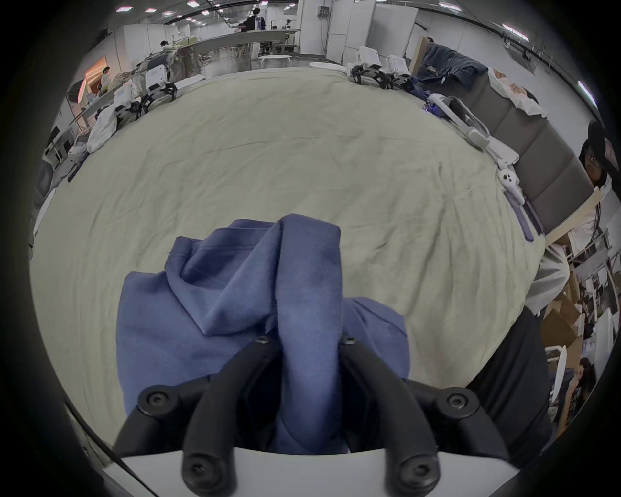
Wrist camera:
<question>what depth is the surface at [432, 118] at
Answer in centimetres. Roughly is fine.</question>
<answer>44</answer>
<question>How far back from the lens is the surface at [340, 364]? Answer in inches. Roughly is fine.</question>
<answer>3</answer>
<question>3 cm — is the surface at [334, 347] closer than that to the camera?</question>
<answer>Nope.</answer>
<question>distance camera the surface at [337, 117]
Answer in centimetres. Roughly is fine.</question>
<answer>31</answer>
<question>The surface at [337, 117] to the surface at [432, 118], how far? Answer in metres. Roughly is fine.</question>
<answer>0.44</answer>
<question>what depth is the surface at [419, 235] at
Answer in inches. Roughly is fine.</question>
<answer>8</answer>
